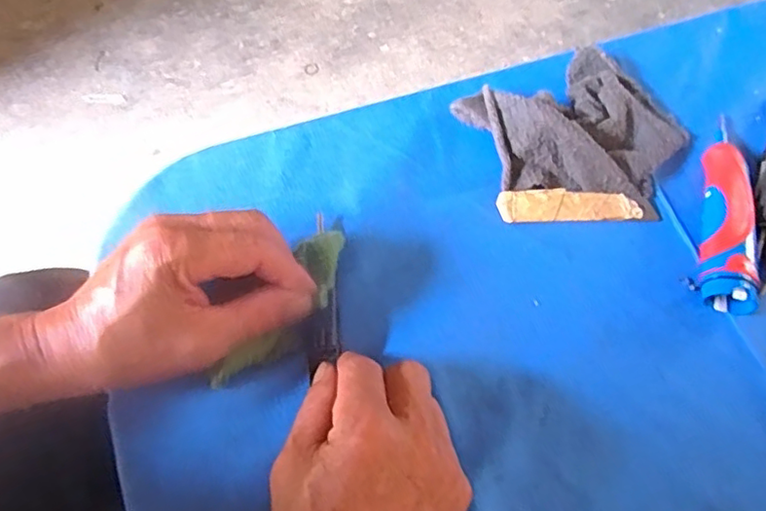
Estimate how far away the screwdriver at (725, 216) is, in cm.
41.5
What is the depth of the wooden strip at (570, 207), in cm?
41.6
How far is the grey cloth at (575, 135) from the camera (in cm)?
42.9
